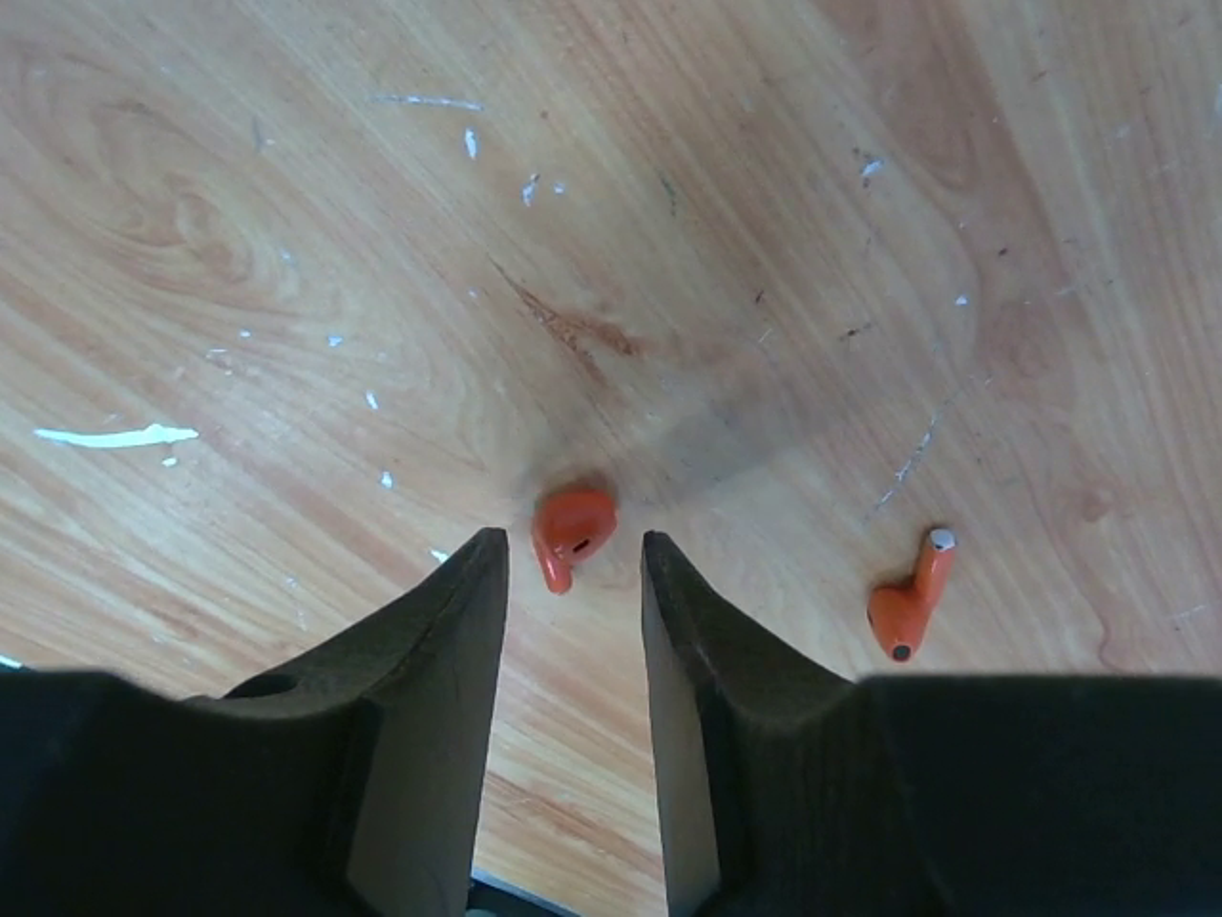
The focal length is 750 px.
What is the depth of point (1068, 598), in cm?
17.4
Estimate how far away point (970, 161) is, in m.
0.107
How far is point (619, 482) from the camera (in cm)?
15.4
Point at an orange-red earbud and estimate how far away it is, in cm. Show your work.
Position in the image: (902, 610)
Edges: (883, 649), (934, 529)
Size in pixels = sqrt((934 - 883)^2 + (649 - 529)^2) = 130 px
Real size ≈ 3.0 cm
Distance from the camera = focal length * real size / size in pixels = 750 * 3.0 / 130 = 17.3 cm
